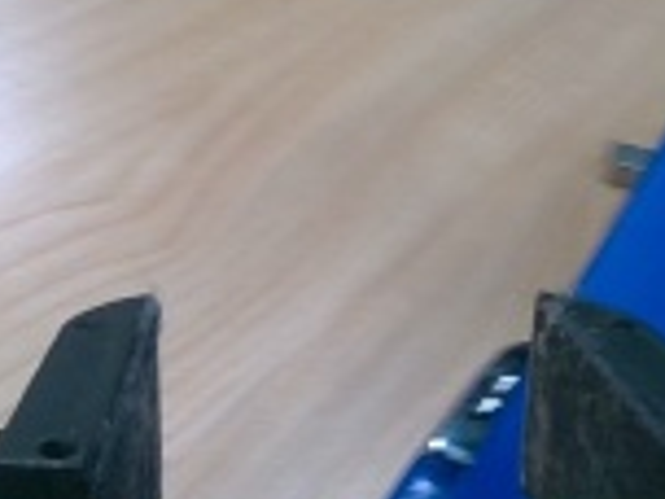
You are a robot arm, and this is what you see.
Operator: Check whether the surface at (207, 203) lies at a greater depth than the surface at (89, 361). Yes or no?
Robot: yes
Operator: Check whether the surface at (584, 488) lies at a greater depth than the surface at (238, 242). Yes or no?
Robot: no
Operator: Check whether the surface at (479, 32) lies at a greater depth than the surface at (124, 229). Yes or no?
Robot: yes
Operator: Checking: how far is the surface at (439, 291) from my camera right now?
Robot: It's about 0.256 m away.
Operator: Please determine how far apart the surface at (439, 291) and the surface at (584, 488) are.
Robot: Around 0.167 m, point to point.
